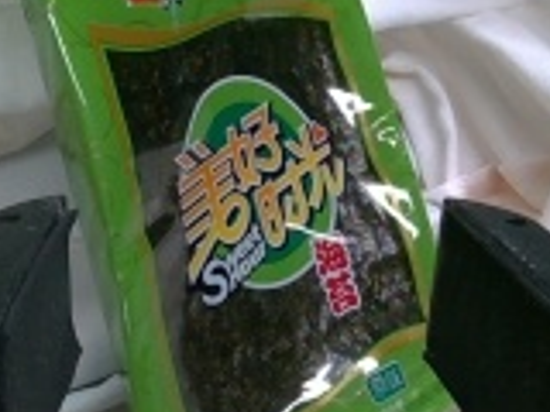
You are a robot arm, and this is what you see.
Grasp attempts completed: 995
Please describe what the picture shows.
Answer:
The picture shows a shiny green packet of seaweed with a printed logo, positioned between two dark gripper fingers in front of pale fabric-like material.
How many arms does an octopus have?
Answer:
Eight arms
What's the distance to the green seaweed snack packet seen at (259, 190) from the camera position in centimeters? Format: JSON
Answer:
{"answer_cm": 17.9}
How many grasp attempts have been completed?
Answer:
995 grasp attempts
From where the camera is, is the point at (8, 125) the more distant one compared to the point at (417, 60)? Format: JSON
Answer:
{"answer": false}
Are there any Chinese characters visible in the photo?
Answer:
Yes, Chinese characters are visible in the photo.
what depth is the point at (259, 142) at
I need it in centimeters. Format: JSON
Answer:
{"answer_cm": 18.1}
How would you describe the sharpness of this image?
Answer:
The image is somewhat blurry and lacks fine detail.
